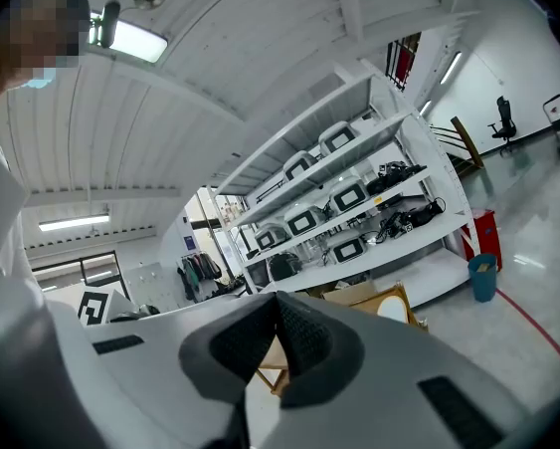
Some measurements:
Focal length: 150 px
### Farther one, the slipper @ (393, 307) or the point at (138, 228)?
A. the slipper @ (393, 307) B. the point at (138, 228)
B.

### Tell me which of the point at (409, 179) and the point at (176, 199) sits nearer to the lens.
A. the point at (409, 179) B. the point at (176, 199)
A.

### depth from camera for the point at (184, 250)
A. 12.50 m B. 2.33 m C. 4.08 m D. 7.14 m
C.

